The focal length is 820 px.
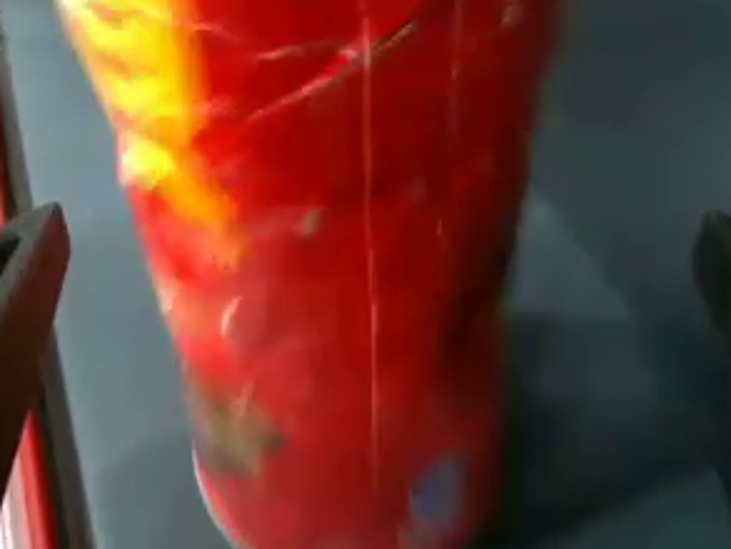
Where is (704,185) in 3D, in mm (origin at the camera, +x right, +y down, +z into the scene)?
(100, -26, 245)

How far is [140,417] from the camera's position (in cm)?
19.9

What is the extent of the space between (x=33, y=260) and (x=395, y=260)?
0.047 metres

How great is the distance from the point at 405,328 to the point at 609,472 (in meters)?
0.102

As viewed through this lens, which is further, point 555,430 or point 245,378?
point 555,430

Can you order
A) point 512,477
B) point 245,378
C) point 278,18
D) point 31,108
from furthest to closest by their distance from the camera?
point 31,108
point 512,477
point 245,378
point 278,18

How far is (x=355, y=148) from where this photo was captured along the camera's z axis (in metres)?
0.091

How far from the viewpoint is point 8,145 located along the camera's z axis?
25.2 centimetres

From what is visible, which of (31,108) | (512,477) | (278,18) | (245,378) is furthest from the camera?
(31,108)

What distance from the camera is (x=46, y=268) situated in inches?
4.31

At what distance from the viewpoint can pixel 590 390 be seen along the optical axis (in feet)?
0.670

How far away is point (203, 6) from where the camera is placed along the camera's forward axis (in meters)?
0.078

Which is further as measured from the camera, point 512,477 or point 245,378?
point 512,477

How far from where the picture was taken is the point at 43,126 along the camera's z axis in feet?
0.847

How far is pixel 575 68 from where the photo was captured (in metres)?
0.281

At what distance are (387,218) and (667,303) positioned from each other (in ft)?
0.476

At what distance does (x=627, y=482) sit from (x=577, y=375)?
0.096 ft

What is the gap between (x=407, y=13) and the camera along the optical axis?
8.1cm

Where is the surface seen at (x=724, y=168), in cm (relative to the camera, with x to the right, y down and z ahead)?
(10.8, -3.2, 24.9)

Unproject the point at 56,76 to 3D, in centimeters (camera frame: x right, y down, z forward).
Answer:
(-10.7, -6.9, 27.6)

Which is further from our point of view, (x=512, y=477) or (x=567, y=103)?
(x=567, y=103)

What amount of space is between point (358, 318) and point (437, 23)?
0.041m
